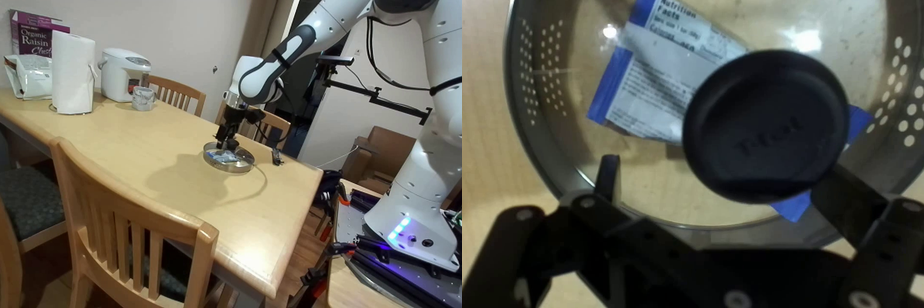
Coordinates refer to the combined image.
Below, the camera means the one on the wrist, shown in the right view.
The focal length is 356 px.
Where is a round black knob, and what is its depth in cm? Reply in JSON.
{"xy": [766, 123], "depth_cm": 12.1}
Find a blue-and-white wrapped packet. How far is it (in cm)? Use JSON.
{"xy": [659, 70], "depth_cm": 17.2}
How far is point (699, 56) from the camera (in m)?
0.17
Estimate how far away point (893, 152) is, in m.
0.20
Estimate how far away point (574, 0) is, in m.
0.17
